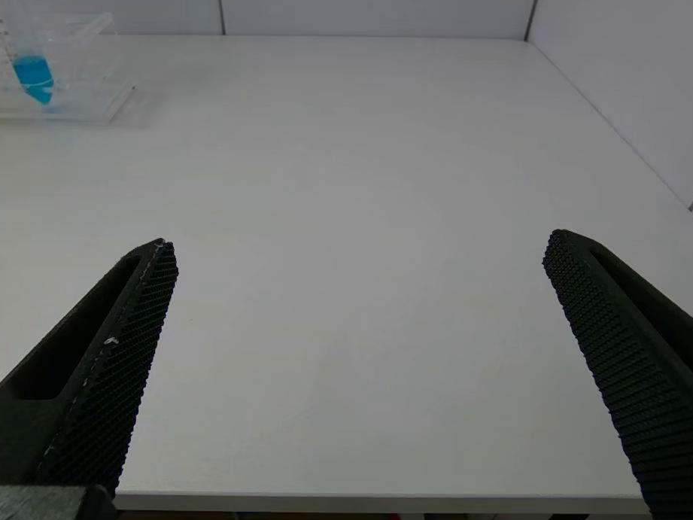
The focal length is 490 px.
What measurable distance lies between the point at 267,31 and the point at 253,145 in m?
0.330

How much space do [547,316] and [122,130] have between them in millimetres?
427

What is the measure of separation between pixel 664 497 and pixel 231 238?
0.322 m

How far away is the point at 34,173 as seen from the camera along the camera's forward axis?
0.421 meters

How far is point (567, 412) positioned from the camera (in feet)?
0.864

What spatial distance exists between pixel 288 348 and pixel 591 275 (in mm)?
209

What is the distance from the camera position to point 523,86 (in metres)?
0.589

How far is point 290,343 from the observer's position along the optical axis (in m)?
0.292

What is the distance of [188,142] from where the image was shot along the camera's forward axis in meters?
0.473

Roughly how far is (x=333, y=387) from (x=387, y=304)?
0.236ft

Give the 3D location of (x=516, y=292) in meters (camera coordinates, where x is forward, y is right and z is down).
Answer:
(0.330, 0.112, 0.022)

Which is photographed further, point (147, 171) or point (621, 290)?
point (147, 171)

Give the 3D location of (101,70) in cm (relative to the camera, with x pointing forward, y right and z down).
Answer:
(49.5, -25.3, -19.6)

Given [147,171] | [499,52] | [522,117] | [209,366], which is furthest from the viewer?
[499,52]

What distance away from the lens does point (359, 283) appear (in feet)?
1.087

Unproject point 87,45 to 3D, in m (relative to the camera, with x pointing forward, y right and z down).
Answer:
(0.471, -0.255, -0.211)

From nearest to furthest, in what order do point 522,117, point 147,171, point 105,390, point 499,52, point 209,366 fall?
point 105,390 → point 209,366 → point 147,171 → point 522,117 → point 499,52

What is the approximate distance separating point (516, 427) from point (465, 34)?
24.63 inches

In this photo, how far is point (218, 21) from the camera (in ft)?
2.308

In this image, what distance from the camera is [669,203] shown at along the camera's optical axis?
41.1 centimetres

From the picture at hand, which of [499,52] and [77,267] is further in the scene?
[499,52]

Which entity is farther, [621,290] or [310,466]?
[310,466]

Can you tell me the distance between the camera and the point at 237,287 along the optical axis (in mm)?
327
